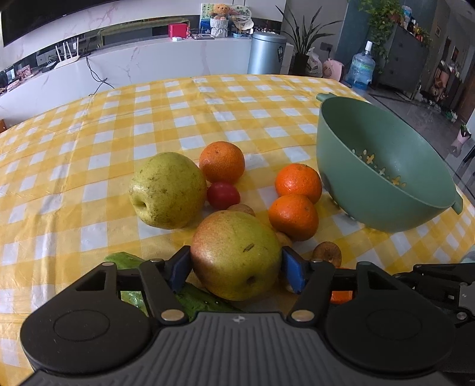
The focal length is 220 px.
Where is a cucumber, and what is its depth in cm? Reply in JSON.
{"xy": [193, 299], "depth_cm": 12.2}
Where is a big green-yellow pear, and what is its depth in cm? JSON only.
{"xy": [236, 255], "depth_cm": 11.9}
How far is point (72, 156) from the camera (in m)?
0.243
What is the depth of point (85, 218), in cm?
18.7
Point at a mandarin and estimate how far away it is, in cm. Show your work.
Position in the image: (297, 178)
Edges: (276, 177), (321, 186)
Apparent span = √((321 - 276)² + (186 - 177)²) = 46 px
Physical span ≈ 4.6 cm
Distance = focal length × physical span / apparent span = 220 × 4.6 / 46 = 22.0 cm
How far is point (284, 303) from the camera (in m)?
0.160
